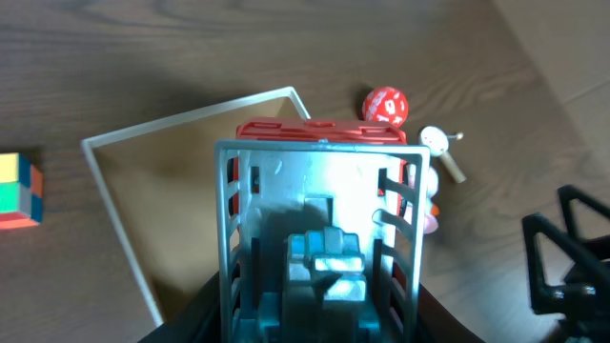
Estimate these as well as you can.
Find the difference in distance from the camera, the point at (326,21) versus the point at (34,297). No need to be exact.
25 centimetres.
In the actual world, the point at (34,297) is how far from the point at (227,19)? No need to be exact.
38 centimetres.
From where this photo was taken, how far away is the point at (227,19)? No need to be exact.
43 centimetres.
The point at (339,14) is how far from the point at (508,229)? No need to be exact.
45 centimetres.
